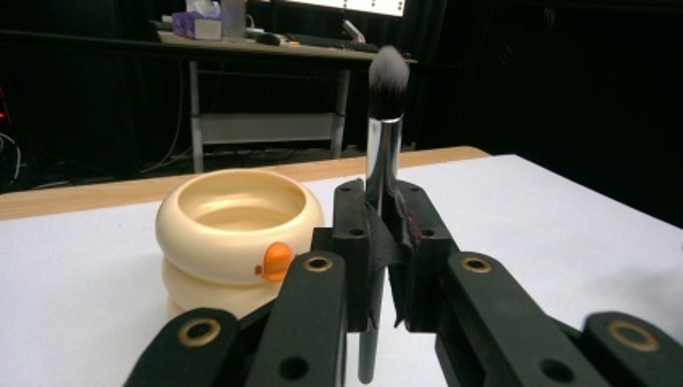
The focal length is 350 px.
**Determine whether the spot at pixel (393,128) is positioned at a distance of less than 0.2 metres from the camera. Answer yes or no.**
yes

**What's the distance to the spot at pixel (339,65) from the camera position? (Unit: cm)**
121.1 centimetres

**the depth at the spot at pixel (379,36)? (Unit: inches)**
83.9 inches

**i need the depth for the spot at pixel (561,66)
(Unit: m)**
1.254 metres

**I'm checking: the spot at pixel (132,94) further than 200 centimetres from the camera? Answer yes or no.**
no

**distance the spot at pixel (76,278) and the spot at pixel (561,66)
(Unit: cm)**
149.7 centimetres

